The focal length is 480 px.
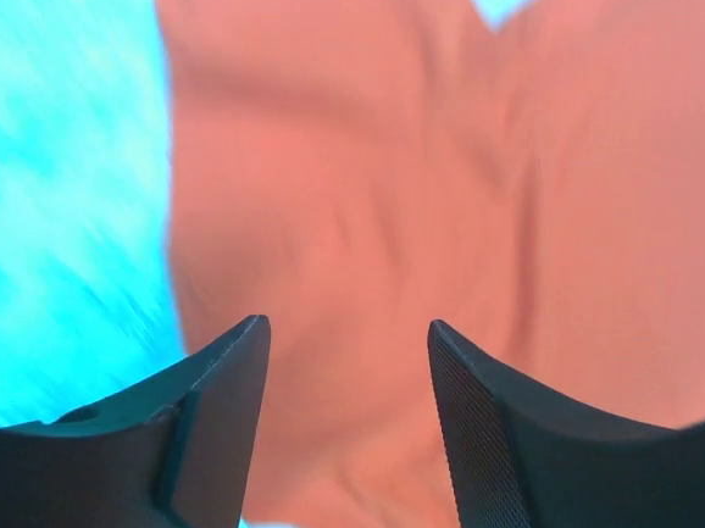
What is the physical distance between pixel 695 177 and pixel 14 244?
37.2 centimetres

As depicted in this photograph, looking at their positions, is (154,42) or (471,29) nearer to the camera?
(154,42)

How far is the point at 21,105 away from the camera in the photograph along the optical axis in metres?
0.212

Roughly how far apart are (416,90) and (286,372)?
0.160 m

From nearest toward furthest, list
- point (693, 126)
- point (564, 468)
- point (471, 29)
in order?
point (564, 468) < point (471, 29) < point (693, 126)

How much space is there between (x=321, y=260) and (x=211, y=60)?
10.9 centimetres

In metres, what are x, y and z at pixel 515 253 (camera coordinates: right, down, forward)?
(0.090, -0.006, 0.266)

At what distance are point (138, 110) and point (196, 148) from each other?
0.031m

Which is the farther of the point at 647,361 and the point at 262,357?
the point at 647,361

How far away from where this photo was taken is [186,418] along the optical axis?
0.256 ft

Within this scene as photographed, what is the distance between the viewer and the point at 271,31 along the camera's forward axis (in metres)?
0.233

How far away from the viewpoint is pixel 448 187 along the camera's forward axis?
0.255 metres

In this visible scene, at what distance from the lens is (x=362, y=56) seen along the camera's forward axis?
24.3cm

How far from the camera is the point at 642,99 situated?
27.8 cm

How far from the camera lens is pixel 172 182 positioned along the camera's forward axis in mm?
226

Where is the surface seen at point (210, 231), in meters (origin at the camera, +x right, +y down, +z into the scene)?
(-0.069, -0.016, 0.231)

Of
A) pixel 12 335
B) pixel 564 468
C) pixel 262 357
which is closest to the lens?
pixel 564 468

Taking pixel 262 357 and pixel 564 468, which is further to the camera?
pixel 262 357

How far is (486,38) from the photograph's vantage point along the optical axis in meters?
0.256

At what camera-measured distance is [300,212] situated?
0.240 metres

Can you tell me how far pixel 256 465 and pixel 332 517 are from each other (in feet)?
0.167

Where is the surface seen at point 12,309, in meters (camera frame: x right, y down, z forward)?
(-0.155, 0.021, 0.215)

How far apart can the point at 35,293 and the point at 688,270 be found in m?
0.359
